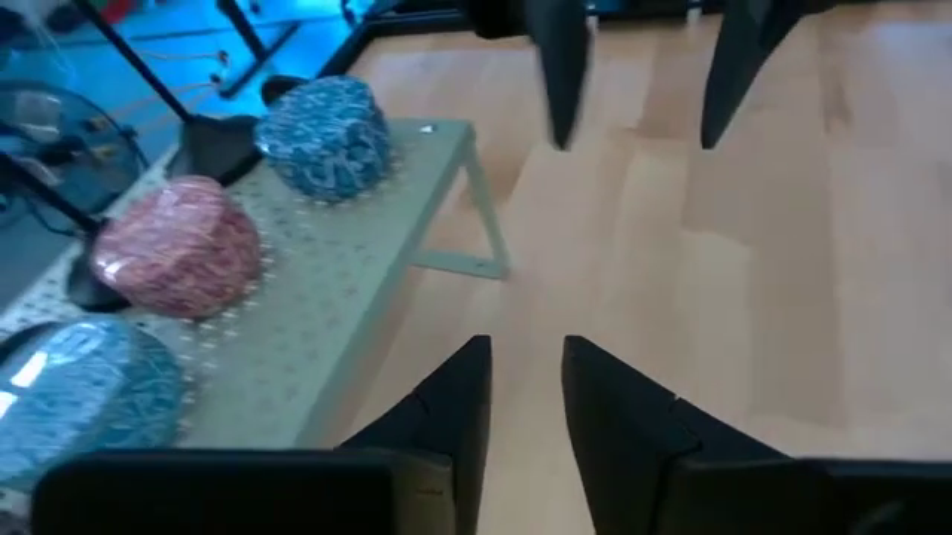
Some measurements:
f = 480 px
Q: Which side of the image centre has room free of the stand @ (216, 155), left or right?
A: right
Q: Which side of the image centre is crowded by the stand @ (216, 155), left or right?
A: left
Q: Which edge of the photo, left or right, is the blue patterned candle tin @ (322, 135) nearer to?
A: left
